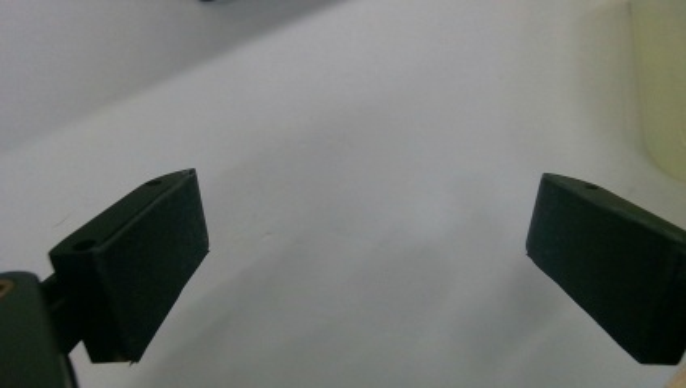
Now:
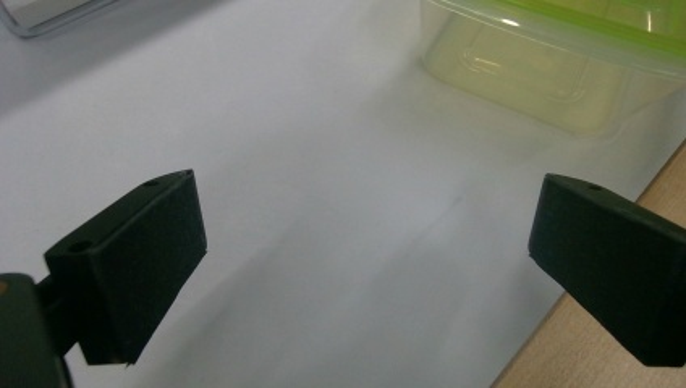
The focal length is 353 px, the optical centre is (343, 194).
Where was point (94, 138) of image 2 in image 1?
[276, 92]
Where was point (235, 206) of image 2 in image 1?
[415, 168]
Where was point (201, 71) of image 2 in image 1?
[369, 44]
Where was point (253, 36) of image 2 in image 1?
[414, 16]
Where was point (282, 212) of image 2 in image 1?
[460, 179]
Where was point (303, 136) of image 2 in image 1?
[473, 113]
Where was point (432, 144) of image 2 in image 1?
[600, 136]
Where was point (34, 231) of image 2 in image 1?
[233, 168]
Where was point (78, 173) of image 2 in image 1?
[266, 122]
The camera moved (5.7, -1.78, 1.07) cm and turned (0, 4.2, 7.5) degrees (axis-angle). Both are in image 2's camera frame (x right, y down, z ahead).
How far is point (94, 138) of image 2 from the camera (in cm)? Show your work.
Match in image 1: (276, 92)
Lens distortion: small
Corrected for the turn = (276, 92) rotated by (0, -4.2, -7.5) degrees = (236, 102)
Shift in x = 236 − 94 = 142 px
Pixels from centre = 236 − 343 = -107 px
Depth = (focal length × move right − pixels from centre × move ahead) / shift = (353 × 5.7 − (-107) × 1.07) / 142 = (2012.1 − (-114.49)) / 142 = 2126.59 / 142 = 15.0 cm
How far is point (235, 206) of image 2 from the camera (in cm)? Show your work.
Match in image 1: (415, 168)
Lens distortion: small
Corrected for the turn = (415, 168) rotated by (0, -4.2, -7.5) degrees = (385, 161)
Shift in x = 385 − 235 = 150 px
Pixels from centre = 385 − 343 = 42 px
Depth = (focal length × move right − pixels from centre × move ahead) / shift = (353 × 5.7 − 42 × 1.07) / 150 = (2012.1 − 44.94) / 150 = 1967.16 / 150 = 13.1 cm
